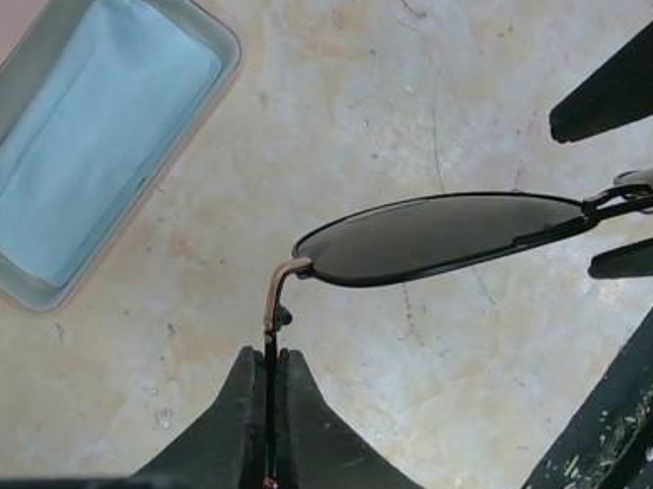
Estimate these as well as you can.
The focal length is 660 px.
- how far away is the light-blue cloth at 89,134 from the point at 251,144
Answer in mm.
- About 77 millimetres.
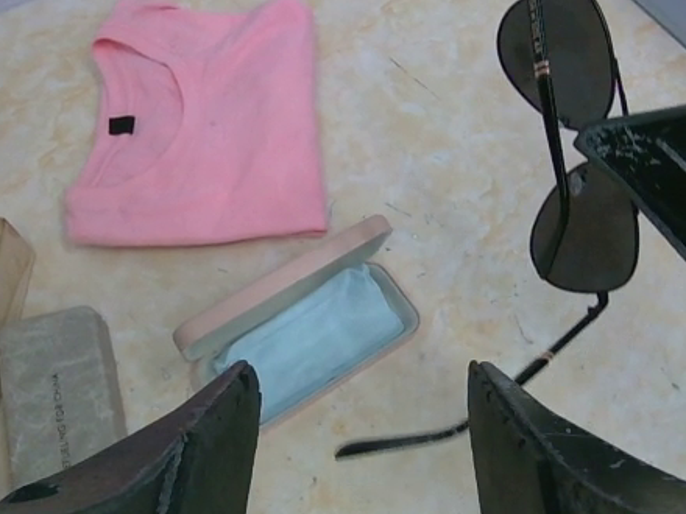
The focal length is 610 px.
- how far away is the closed grey case at 60,393 from the point at 264,491
Answer in mm.
- About 148 millimetres.
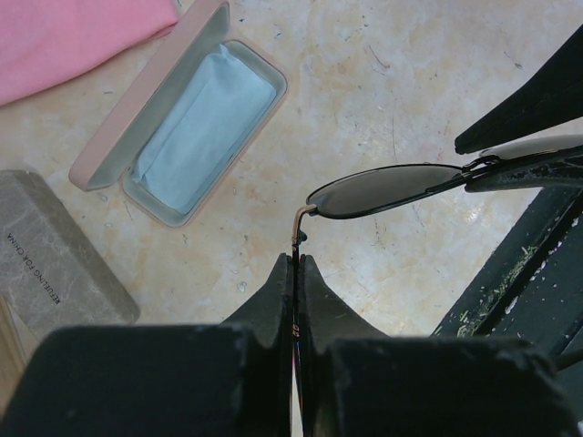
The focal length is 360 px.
- how far away is the light-blue cloth at 201,127 from the point at 417,56
Answer in mm.
- About 200 millimetres.
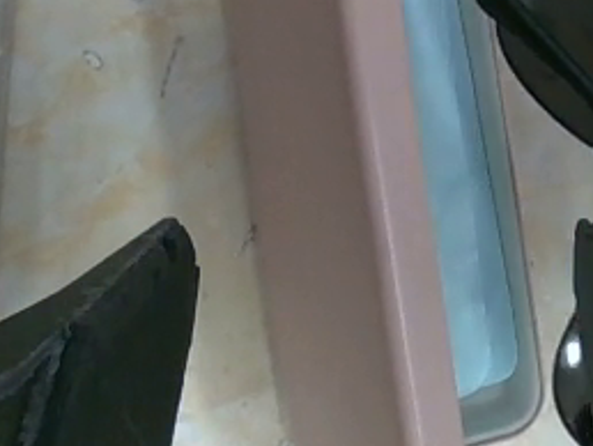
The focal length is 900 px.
- how far away is the point at 304,405 from the light-blue cloth at 456,175
Answer in mm.
- About 86 millimetres.
